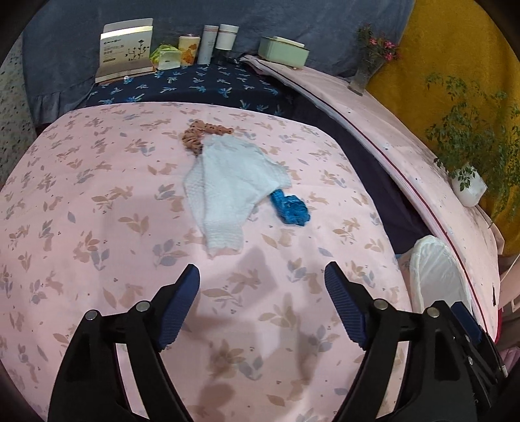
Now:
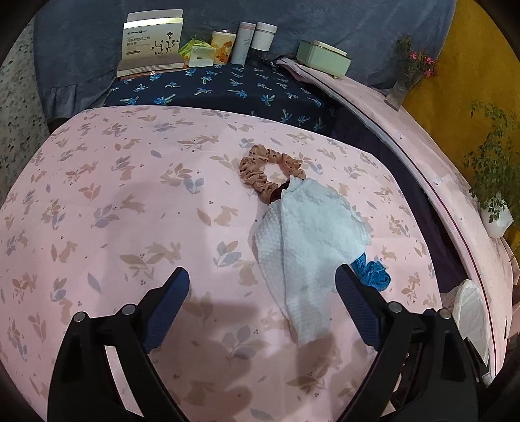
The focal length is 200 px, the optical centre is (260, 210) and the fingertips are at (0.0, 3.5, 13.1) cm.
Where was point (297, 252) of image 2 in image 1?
[213, 184]
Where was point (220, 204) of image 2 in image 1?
[165, 162]
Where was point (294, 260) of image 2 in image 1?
[211, 190]
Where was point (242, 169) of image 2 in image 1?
[183, 138]
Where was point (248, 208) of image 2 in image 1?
[185, 163]
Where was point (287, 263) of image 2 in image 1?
[206, 192]
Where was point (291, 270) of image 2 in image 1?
[208, 197]
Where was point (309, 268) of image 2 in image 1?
[224, 196]
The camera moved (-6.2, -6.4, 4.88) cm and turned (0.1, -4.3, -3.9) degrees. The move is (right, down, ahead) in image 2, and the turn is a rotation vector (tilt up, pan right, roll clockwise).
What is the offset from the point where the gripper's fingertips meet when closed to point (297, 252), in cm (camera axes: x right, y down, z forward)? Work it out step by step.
Match in image 1: (213, 184)
Lens distortion: small
Without the rotation = (213, 184) rotated by (-0.1, 4.3, 3.9) degrees = (230, 182)
Shift in y = 182 - 252 = -70 px
Pixels from centre = 182 - 210 = -28 px
Depth = (focal length × move down - pixels from centre × move ahead) / shift = (200 × (-6.4) - (-28) × 4.88) / (-70) = (-1280 - (-136.64)) / (-70) = -1143.36 / (-70) = 16.3 cm
Right of the camera = (x - centre x) × depth / focal length = (297 - 260) × 16.3 / 200 = 3.0 cm
Down from the camera = (y - centre y) × depth / focal length = (252 - 210) × 16.3 / 200 = 3.4 cm
From the fingertips = (right, down, depth) - fingertips = (3.0, 3.4, 16.3) - (0.0, 3.5, 13.1) = (3.0, -0.1, 3.2) cm
Is that point where the fingertips would close? no
